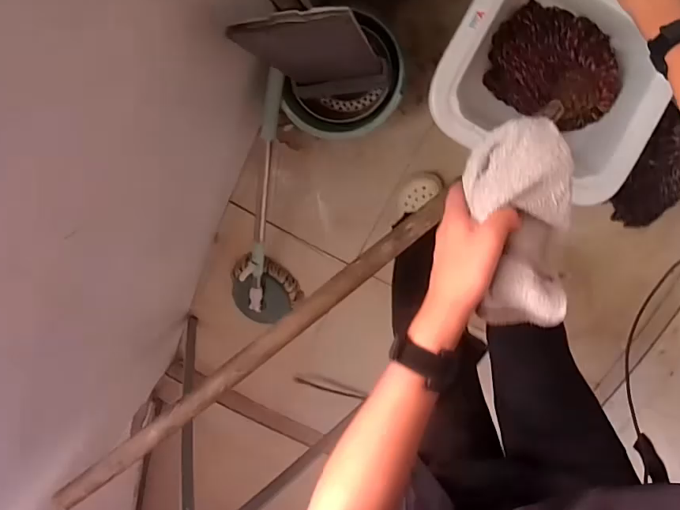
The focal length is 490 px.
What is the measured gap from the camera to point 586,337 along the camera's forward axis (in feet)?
3.80

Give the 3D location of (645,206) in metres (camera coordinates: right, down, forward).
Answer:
(0.695, -0.110, 0.955)

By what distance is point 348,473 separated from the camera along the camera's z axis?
0.35 metres

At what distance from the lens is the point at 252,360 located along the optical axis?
587mm

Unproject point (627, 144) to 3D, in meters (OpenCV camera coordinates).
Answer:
(0.440, -0.172, 0.644)

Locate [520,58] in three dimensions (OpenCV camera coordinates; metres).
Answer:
(0.292, -0.330, 0.723)

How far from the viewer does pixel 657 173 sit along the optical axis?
88.5cm

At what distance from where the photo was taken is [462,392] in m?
0.67

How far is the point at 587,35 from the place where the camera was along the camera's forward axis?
25.72 inches

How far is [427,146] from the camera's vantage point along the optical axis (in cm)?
102.4

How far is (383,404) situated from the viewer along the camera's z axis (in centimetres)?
36.7

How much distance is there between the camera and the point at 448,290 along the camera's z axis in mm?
370
